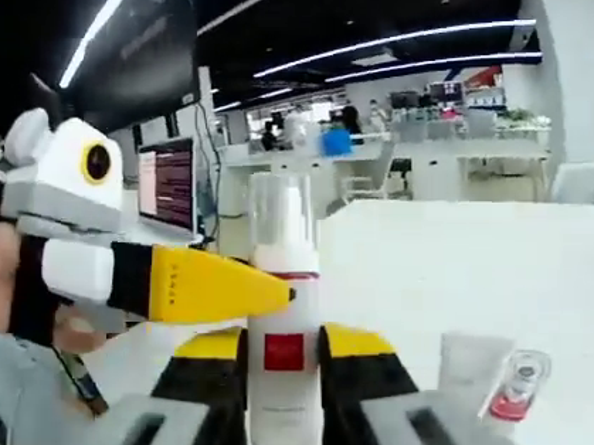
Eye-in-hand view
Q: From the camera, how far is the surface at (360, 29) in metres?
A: 3.68 m.
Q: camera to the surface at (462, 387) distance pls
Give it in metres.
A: 0.19 m.
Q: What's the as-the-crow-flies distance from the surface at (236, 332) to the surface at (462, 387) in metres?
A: 0.21 m.
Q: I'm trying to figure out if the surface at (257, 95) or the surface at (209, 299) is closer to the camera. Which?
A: The surface at (209, 299).
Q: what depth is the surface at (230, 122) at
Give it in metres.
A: 5.07 m.
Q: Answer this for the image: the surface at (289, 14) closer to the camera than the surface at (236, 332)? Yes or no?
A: No.
